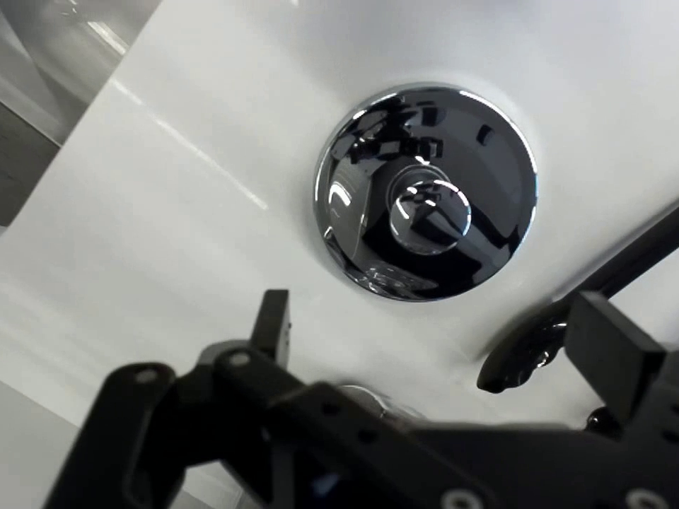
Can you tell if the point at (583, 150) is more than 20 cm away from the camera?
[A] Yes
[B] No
[A] Yes
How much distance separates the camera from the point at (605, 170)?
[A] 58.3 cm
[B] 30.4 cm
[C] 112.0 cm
[B] 30.4 cm
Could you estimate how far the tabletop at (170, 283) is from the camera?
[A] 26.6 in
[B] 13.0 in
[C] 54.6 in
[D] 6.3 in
[B] 13.0 in
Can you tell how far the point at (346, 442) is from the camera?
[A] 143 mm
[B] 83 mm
[B] 83 mm
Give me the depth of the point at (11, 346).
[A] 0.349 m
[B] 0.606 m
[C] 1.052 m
[A] 0.349 m
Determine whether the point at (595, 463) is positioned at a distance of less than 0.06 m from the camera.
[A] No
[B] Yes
[A] No
